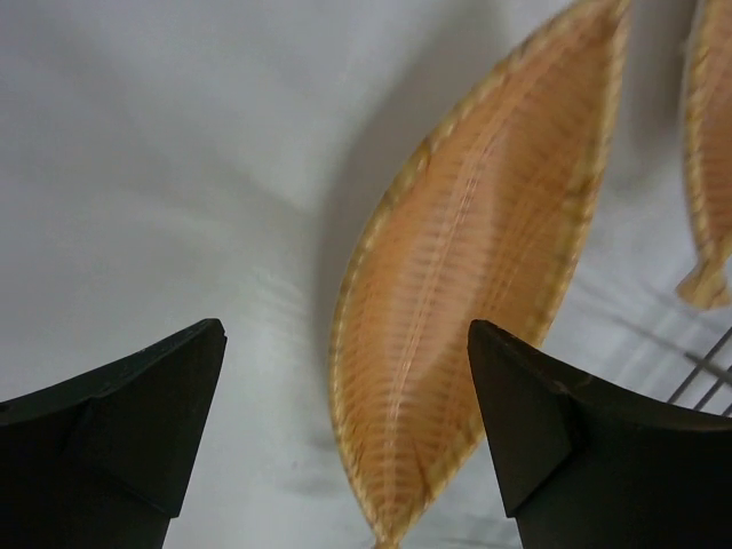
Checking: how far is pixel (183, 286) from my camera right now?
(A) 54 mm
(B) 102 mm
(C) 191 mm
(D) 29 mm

(C) 191 mm

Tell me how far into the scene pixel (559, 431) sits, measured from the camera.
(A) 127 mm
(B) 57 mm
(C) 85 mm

(C) 85 mm

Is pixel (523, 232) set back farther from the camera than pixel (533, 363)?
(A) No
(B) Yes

(B) Yes

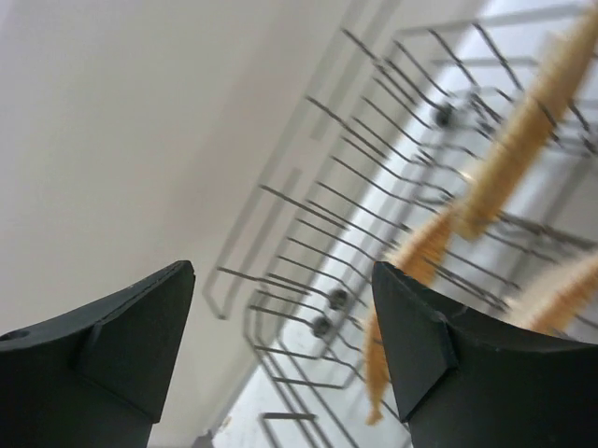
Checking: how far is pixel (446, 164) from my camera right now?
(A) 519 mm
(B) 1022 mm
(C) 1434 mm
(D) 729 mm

(A) 519 mm

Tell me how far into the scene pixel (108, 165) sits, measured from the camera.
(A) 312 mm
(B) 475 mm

(B) 475 mm

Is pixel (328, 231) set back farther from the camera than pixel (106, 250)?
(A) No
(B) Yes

(B) Yes

